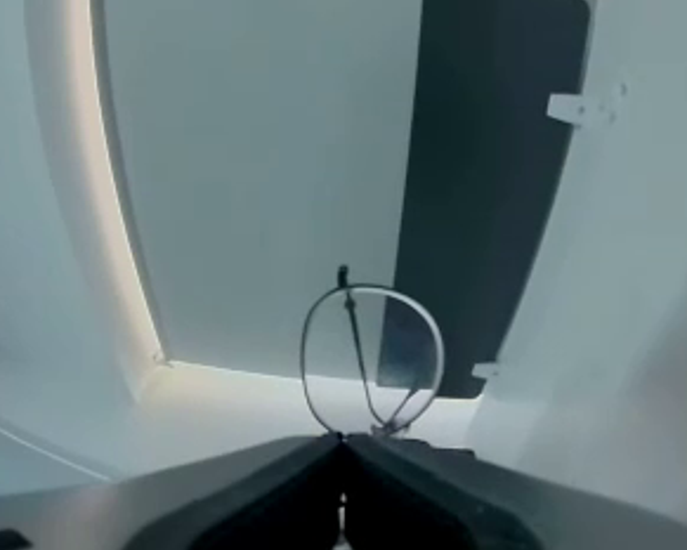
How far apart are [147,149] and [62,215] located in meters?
0.250

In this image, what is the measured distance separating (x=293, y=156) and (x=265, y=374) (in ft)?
2.194

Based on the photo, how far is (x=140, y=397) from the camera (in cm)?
101.9

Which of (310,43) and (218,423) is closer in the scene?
(310,43)

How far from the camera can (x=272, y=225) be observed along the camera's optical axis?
74.1cm

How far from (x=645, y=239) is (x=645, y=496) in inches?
10.03

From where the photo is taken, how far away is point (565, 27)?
0.359 m

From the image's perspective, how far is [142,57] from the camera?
0.584 meters

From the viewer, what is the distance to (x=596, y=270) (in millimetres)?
392

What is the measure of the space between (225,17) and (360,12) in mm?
241

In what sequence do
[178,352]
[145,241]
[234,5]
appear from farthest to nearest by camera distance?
[178,352] → [145,241] → [234,5]

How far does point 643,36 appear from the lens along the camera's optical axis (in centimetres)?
27.0

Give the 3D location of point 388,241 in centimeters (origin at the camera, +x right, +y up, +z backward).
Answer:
(9.0, 6.6, -70.9)

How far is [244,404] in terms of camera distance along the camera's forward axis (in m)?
1.001

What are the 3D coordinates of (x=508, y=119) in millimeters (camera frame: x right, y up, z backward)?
(230, 216, -441)

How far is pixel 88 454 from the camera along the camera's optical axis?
2.888 ft

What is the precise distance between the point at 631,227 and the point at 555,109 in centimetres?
20.0

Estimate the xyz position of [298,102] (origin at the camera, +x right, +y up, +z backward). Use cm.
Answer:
(-8.1, 30.4, -58.6)

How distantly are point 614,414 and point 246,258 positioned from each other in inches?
28.98

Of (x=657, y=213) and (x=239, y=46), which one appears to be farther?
(x=239, y=46)

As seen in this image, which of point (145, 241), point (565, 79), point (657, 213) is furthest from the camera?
point (145, 241)

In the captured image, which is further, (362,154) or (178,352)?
(178,352)

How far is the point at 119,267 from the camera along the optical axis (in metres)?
0.895
